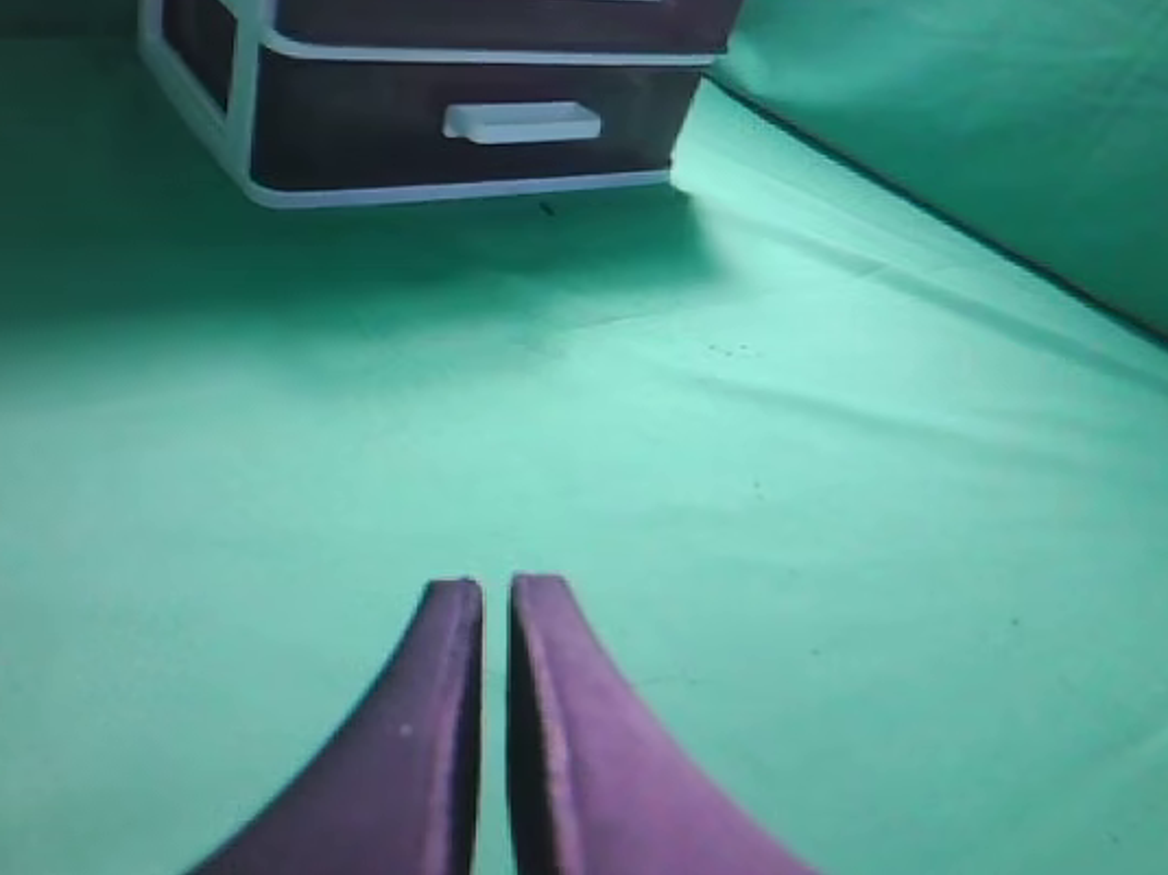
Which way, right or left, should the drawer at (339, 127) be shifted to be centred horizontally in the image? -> right
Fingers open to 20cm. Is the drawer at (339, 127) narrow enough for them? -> yes
